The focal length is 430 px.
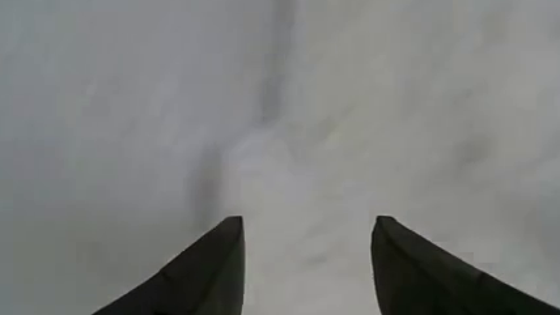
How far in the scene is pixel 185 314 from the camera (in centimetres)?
6.0

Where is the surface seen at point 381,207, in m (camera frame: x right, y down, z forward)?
(0.063, 0.031, 0.265)

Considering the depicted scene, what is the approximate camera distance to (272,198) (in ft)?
0.82

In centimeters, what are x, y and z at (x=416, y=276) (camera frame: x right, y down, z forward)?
(2.6, 2.3, 8.1)

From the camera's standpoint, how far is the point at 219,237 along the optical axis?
0.291 ft

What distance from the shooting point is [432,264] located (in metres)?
0.08

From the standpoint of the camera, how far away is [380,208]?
26.5cm

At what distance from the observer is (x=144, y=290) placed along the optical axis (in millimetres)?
65

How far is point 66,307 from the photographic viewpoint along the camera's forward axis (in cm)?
21.2

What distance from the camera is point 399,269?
0.09m

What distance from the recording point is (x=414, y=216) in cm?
27.0
